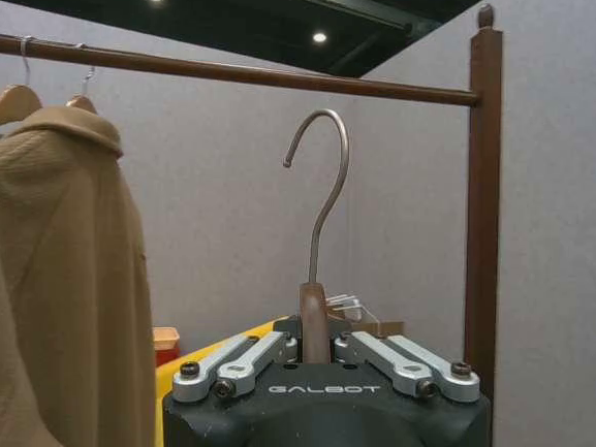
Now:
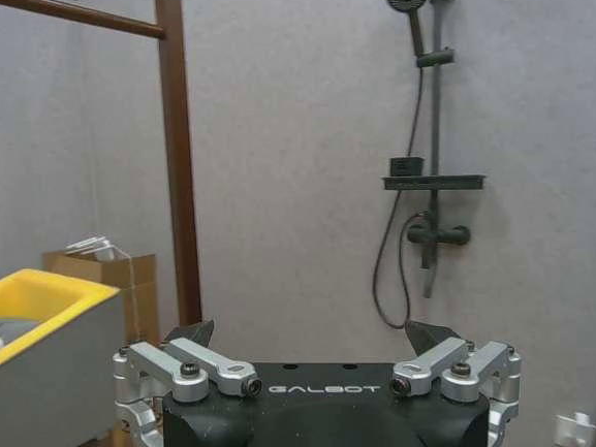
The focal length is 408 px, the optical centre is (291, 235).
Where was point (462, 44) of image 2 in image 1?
out of view
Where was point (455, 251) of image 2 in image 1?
out of view
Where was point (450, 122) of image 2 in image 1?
out of view
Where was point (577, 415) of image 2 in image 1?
out of view
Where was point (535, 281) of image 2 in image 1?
out of view
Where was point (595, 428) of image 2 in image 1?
out of view
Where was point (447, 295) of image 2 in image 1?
out of view
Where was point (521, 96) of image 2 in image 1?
out of view
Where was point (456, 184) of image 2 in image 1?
out of view
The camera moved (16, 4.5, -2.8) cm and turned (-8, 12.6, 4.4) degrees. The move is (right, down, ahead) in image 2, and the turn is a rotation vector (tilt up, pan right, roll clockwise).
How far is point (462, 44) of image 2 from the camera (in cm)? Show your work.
In image 1: out of view, so can't triangulate
Estimated depth ≈ 117.8 cm
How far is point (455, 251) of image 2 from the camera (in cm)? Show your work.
In image 1: out of view, so can't triangulate
Estimated depth ≈ 125.9 cm
